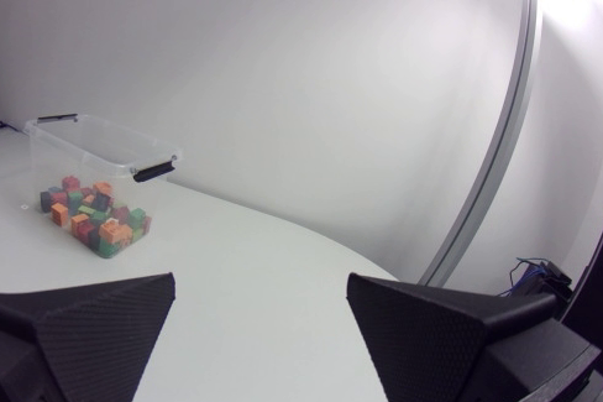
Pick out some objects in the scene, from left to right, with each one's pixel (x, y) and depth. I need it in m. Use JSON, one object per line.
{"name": "colored wooden cube", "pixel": [59, 213], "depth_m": 0.412}
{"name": "colored wooden cube", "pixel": [83, 230], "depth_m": 0.409}
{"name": "colored wooden cube", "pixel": [94, 239], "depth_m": 0.407}
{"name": "clear plastic bin", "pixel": [98, 179], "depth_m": 0.350}
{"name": "colored wooden cube", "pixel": [101, 202], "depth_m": 0.368}
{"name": "colored wooden cube", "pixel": [106, 249], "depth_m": 0.408}
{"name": "colored wooden cube", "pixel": [136, 218], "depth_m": 0.450}

